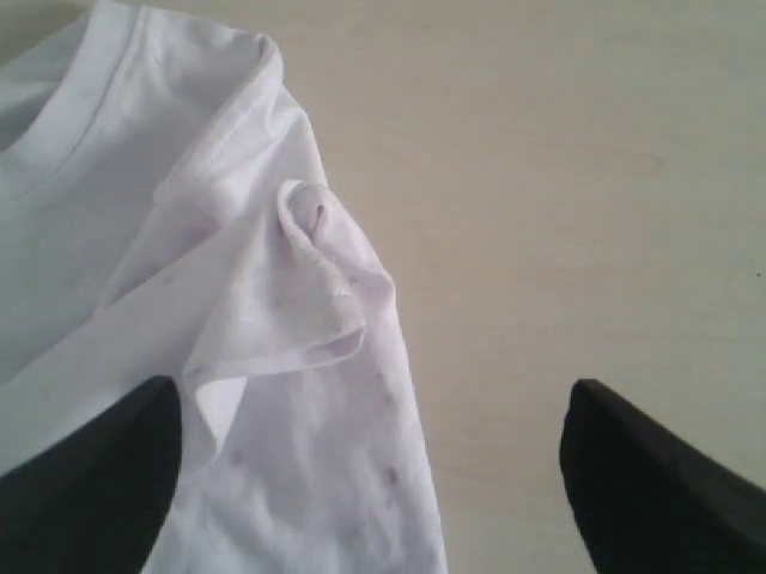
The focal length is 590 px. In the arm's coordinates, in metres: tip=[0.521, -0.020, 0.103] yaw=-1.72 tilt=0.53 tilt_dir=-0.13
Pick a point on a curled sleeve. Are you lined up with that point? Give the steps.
Curled sleeve: pixel (304, 288)
Going straight down, the gripper lands at: (377, 400)
Gap right in the image ≈ -0.025 m
Gap up in the image ≈ 0.036 m
Image right, in the arm's axes = (cos(yaw), sin(yaw)) = (cos(-1.72), sin(-1.72)) = (-0.149, -0.989)
Image up, in the arm's axes = (-sin(yaw), cos(yaw)) = (0.989, -0.149)
Move = gap right · image right + gap up · image up = -0.025 · (-0.149, -0.989) + 0.036 · (0.989, -0.149) = (0.039, 0.019) m
Target = tip + move = (0.521, -0.020) + (0.039, 0.019) = (0.560, -0.001) m
Distance to move = √(0.039² + 0.019²) = 0.043 m
Lined up (within 0.02 m)? 0.043 ≥ 0.02, so no
